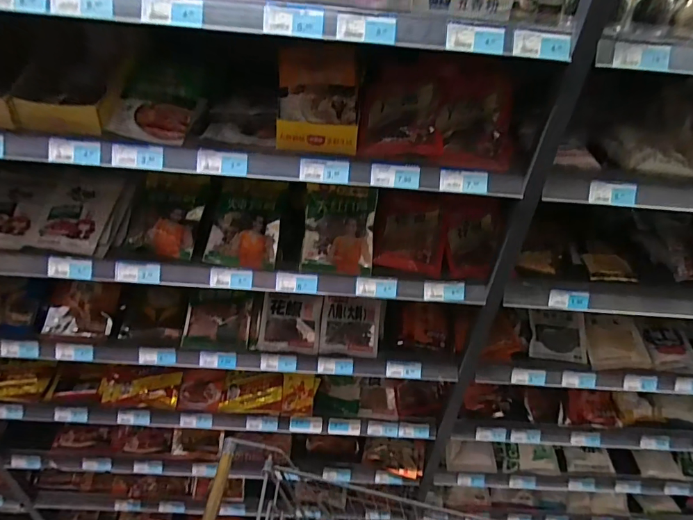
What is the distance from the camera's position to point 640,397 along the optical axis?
105.2 centimetres

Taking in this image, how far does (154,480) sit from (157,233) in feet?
2.82

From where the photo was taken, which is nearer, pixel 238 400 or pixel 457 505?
pixel 238 400

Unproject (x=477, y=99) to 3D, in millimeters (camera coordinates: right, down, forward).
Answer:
(219, -269, 664)

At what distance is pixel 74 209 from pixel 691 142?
1118 mm

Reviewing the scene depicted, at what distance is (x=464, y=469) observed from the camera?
1.15m

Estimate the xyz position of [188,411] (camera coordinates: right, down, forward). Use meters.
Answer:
(-0.385, 0.369, 0.966)

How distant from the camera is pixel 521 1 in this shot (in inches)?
20.41

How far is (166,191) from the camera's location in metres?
0.79

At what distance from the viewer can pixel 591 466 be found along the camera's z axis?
3.734 ft

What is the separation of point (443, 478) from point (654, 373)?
1.993ft

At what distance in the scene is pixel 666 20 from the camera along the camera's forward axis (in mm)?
534

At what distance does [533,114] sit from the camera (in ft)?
2.30

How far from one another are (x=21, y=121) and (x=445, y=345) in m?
0.86

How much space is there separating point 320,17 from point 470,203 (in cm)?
50.0

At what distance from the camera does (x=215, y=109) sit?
683 millimetres

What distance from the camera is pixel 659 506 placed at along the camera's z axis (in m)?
1.28

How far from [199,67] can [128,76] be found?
0.376ft

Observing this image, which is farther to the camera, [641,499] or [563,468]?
[641,499]

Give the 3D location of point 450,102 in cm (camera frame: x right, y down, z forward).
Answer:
(17.5, -26.3, 66.4)

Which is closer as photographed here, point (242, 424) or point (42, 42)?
point (42, 42)

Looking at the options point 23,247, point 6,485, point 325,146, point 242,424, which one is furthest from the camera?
point 6,485

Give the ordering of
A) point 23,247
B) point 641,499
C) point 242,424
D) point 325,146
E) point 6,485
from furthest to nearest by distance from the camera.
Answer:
point 641,499, point 6,485, point 242,424, point 23,247, point 325,146
